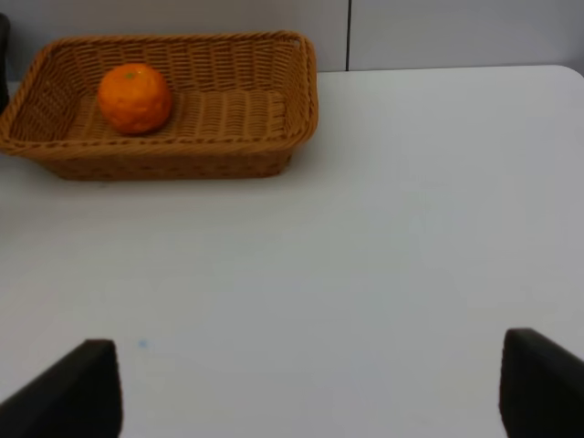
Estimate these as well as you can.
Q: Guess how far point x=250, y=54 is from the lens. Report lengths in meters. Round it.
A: Around 0.61 m.
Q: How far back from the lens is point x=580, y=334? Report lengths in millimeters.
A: Estimated at 422 mm.
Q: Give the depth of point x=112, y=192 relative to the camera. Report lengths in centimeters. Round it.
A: Looks like 55 cm.
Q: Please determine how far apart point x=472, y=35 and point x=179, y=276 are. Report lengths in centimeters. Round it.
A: I get 44 cm.
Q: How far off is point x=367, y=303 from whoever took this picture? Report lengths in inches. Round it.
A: I'd estimate 18 in.
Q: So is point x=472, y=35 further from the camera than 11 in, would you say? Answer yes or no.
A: Yes
